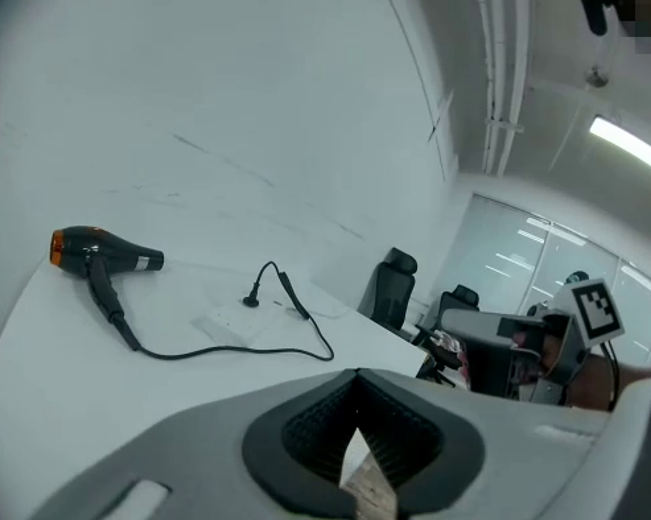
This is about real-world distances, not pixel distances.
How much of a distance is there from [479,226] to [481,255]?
0.393m

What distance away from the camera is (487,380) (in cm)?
13.8

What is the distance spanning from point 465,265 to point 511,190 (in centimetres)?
124.9

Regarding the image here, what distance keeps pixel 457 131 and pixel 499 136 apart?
1.719ft

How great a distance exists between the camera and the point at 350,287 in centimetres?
126.8

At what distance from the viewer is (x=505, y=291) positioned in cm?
182.1

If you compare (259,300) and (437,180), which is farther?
(437,180)

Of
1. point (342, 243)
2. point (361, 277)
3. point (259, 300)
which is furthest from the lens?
point (361, 277)

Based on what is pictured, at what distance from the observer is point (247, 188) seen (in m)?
0.591

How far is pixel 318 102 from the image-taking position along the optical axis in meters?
0.619

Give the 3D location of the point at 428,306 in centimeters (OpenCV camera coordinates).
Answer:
(133.7, 61.5, 233.4)

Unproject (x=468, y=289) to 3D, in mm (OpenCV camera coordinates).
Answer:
(1651, 338, 1938)

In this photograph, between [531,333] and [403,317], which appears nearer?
[531,333]

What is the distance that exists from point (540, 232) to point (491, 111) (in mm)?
1624

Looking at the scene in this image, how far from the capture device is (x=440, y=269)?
2.321 metres

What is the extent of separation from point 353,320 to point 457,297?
6.376 ft

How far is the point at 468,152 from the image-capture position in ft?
7.413

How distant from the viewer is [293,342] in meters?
0.404

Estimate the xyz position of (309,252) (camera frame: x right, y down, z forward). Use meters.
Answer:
(-0.071, -0.032, 0.892)

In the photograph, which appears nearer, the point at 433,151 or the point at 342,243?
the point at 342,243

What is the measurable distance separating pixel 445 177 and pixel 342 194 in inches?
70.31

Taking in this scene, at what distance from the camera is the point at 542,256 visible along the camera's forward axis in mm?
1586

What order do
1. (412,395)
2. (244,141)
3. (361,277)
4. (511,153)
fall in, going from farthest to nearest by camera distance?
(511,153), (361,277), (244,141), (412,395)
